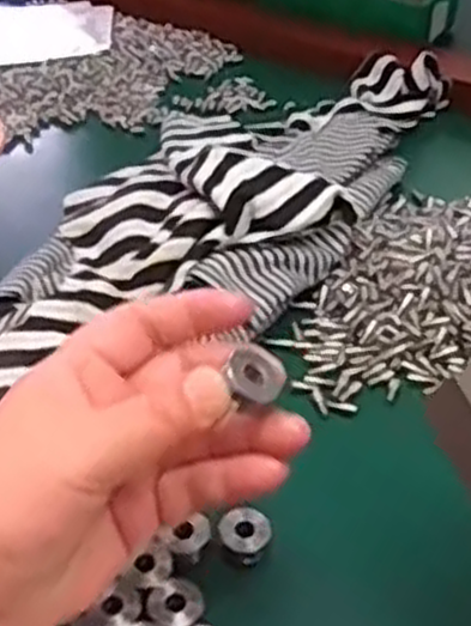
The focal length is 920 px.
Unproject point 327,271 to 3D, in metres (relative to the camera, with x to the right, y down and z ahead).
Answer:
(0.048, -0.022, 0.482)

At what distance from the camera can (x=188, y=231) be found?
1.521 ft

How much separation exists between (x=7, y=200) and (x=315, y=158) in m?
0.195

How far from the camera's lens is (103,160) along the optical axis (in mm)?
599

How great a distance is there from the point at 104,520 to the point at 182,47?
18.44 inches

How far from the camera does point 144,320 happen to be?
0.330 metres

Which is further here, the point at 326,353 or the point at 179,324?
the point at 326,353

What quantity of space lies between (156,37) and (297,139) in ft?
0.677

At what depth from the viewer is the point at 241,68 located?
0.677 metres

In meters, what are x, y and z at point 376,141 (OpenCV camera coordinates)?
(0.089, -0.108, 0.574)

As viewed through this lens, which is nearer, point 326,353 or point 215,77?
point 326,353

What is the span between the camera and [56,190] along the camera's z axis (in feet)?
1.934

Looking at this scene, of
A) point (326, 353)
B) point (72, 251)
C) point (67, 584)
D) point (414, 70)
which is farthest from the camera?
point (414, 70)

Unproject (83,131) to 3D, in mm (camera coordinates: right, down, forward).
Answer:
(-103, -123, 614)

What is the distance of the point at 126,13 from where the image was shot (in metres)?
0.732

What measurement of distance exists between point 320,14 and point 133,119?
0.172 meters

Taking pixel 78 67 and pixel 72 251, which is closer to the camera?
pixel 72 251

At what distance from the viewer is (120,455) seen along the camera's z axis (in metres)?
0.284

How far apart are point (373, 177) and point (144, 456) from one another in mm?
307

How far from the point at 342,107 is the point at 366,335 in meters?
0.199

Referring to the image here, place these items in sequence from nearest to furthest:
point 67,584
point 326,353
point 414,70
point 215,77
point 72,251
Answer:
point 67,584 → point 326,353 → point 72,251 → point 414,70 → point 215,77

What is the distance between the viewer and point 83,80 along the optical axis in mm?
644

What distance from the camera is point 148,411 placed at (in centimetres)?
28.8
